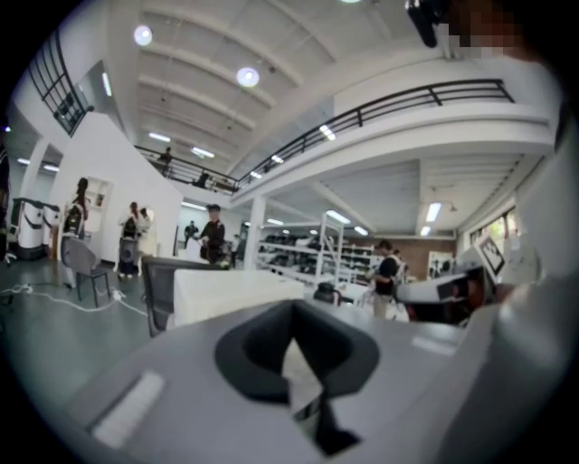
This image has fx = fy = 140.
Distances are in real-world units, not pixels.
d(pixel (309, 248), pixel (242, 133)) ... 20.7 ft
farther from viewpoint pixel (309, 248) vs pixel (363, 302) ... pixel (363, 302)
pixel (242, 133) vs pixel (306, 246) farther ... pixel (242, 133)
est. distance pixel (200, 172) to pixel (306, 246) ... 16.4 ft
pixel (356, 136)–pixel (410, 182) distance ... 5.5 ft
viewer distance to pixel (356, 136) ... 4.8 ft
